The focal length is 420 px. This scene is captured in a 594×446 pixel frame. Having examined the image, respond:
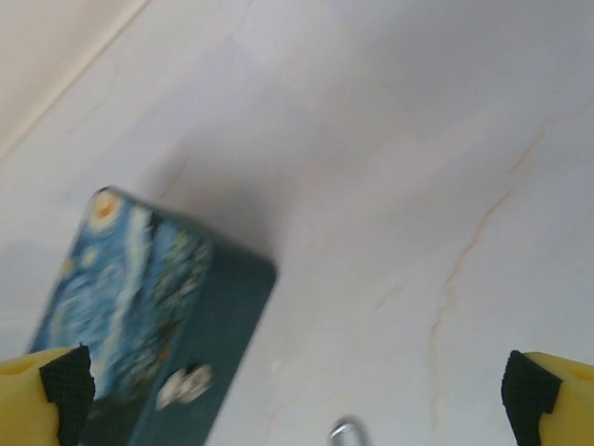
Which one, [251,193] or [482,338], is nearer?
[482,338]

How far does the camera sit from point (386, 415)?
239 mm

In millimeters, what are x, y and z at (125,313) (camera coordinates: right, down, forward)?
(-107, 57, 259)

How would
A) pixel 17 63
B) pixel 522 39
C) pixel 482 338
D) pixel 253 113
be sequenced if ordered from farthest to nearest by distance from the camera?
pixel 17 63
pixel 253 113
pixel 522 39
pixel 482 338

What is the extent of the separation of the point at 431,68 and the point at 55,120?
0.454 metres

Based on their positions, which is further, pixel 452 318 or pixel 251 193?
pixel 251 193

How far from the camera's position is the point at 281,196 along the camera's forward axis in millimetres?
310

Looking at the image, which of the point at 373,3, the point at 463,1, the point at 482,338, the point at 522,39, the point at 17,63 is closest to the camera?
the point at 482,338

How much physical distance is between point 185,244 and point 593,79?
0.243 m

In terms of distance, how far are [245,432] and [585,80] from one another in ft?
0.964

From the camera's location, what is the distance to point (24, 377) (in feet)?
0.247

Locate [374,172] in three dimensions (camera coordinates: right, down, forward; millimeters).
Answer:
(51, -33, 276)

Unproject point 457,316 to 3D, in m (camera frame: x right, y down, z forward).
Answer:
(0.088, 0.051, 0.231)

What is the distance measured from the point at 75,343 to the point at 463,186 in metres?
0.268

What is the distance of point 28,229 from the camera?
1.581 feet

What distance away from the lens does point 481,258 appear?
0.232 meters

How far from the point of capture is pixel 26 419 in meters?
0.073

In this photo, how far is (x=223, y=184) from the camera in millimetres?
341

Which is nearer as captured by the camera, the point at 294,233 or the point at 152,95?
the point at 294,233

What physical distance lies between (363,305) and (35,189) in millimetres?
434

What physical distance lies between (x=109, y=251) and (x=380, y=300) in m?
0.180

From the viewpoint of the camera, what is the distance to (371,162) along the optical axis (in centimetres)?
27.9

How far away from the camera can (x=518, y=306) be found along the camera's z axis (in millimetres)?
218
